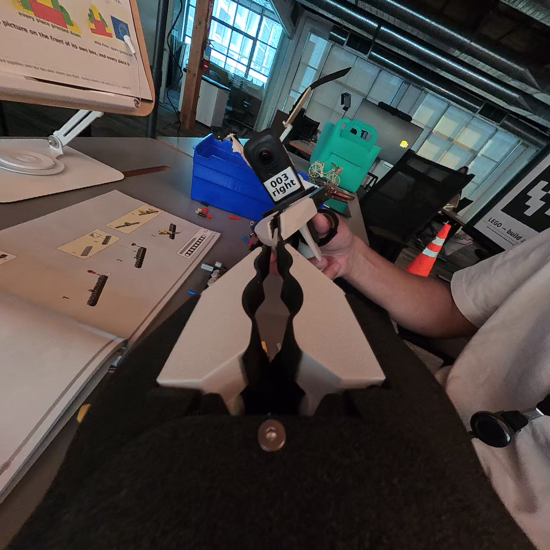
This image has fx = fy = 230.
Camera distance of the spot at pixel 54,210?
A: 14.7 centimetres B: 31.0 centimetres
B
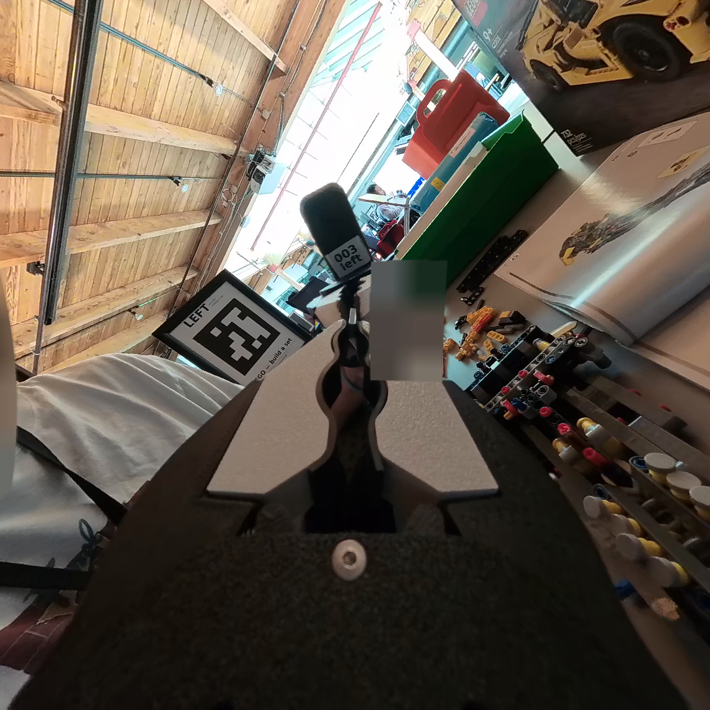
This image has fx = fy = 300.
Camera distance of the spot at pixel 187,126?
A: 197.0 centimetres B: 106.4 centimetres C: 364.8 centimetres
C
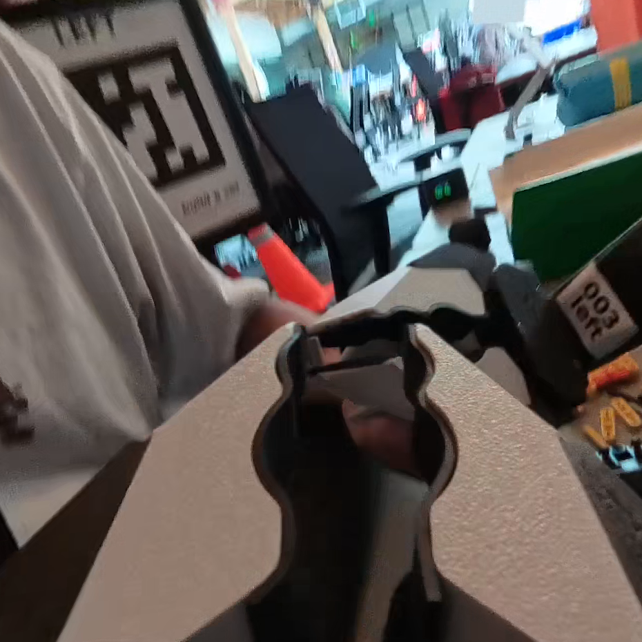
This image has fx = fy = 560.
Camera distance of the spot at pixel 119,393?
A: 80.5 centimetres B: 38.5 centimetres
B
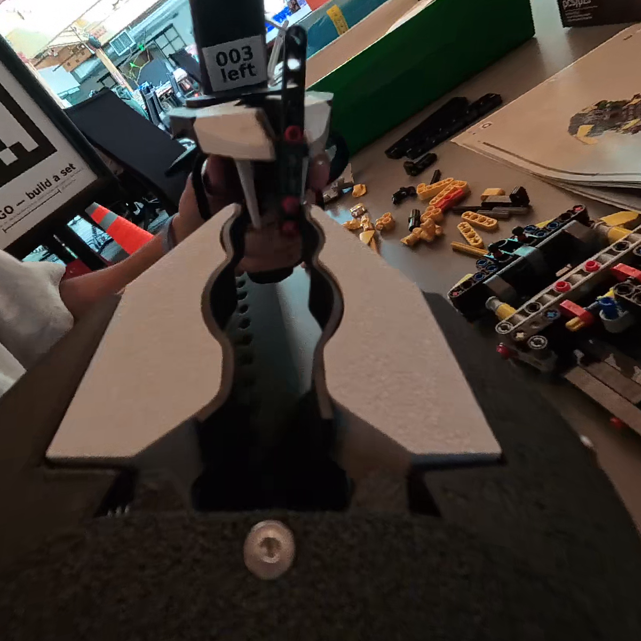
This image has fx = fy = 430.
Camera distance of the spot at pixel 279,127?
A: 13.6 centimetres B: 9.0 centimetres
A
